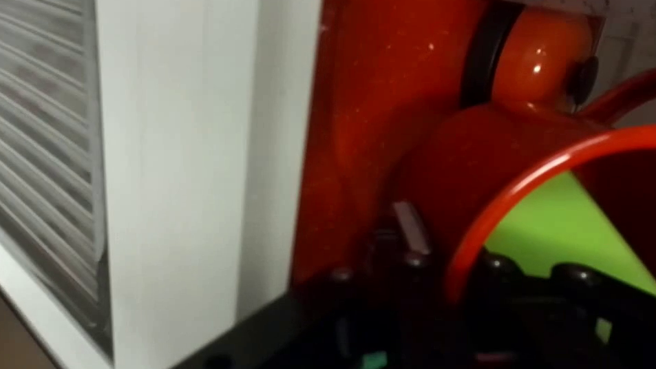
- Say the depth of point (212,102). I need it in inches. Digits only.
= 4.4
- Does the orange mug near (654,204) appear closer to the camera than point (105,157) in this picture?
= No.
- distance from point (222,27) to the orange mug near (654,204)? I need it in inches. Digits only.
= 6.3
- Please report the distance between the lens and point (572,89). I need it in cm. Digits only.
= 23.6
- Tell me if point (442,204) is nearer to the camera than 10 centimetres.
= No.
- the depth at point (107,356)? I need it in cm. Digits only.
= 18.3
